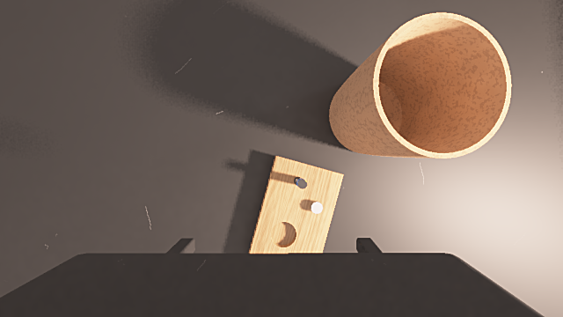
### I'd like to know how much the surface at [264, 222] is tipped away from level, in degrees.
1

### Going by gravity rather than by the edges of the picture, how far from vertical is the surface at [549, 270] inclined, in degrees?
90

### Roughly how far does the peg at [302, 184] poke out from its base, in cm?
4

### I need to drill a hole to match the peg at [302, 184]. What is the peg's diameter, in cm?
1

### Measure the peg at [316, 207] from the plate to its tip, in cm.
1

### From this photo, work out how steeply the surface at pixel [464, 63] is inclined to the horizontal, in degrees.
90

